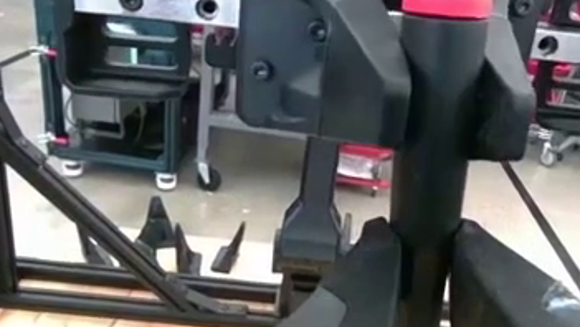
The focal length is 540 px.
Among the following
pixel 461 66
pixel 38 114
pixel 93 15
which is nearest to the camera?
pixel 461 66

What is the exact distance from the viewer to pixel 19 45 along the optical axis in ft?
12.483

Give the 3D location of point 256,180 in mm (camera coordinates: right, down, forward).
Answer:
(-156, 87, 2788)

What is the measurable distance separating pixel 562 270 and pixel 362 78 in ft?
8.663

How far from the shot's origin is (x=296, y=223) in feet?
2.078

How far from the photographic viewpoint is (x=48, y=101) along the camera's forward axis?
2.635 m

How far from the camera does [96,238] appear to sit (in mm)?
640

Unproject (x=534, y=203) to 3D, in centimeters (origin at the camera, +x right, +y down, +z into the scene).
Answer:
(140.4, 23.4, 290.1)

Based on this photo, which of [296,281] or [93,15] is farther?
[296,281]

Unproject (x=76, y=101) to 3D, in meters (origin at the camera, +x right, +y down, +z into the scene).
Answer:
(-0.978, -0.292, 2.644)

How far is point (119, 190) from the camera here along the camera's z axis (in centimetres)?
260.6

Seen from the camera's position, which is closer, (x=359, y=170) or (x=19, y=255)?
(x=19, y=255)

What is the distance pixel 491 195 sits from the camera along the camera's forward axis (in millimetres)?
2934

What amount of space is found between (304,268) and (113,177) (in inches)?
87.48

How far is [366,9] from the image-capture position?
10.8 cm

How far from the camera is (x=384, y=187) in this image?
2.860 m

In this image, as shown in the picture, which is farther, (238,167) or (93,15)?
(238,167)

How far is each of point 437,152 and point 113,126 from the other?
110.97 inches

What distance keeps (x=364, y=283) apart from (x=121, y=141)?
2.815m

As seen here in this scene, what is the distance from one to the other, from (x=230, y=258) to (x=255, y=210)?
5.713 ft

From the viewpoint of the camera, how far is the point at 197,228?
238.2cm

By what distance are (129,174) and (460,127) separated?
2.784m

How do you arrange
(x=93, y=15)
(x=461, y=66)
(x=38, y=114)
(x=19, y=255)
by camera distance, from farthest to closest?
(x=38, y=114)
(x=19, y=255)
(x=93, y=15)
(x=461, y=66)
